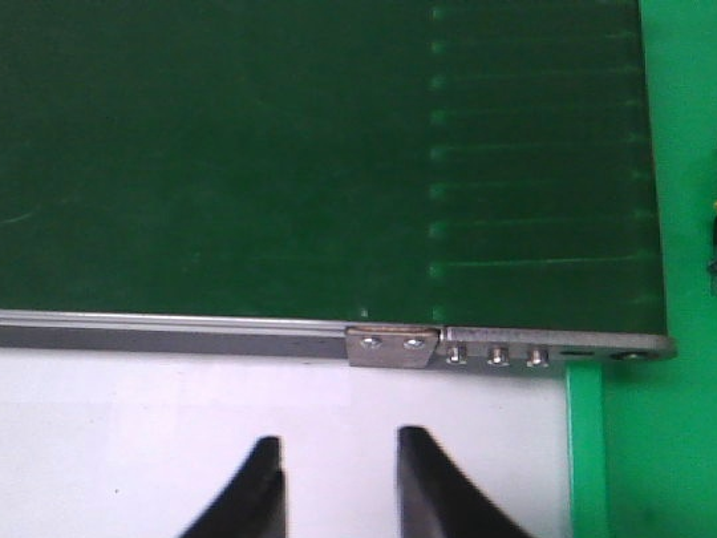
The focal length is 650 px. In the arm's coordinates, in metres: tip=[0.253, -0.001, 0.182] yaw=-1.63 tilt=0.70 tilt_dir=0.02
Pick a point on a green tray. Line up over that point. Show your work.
Green tray: pixel (668, 432)
Spot straight below the gripper: (374, 508)
Gap right in the image ≈ 0.123 m
Gap up in the image ≈ 0.026 m
Image right, in the arm's axes = (cos(yaw), sin(yaw)) = (cos(-1.63), sin(-1.63)) = (-0.059, -0.998)
Image up, in the arm's axes = (-sin(yaw), cos(yaw)) = (0.998, -0.059)
Move = gap right × image right + gap up × image up = 0.123 × (-0.059, -0.998) + 0.026 × (0.998, -0.059) = (0.019, -0.124) m
Goal = tip + move = (0.253, -0.001) + (0.019, -0.124) = (0.272, -0.125) m
Length of the move = √(0.019² + (-0.124)²) = 0.125 m
Already lined up (within 0.02 m)? 0.125 ≥ 0.02, so no
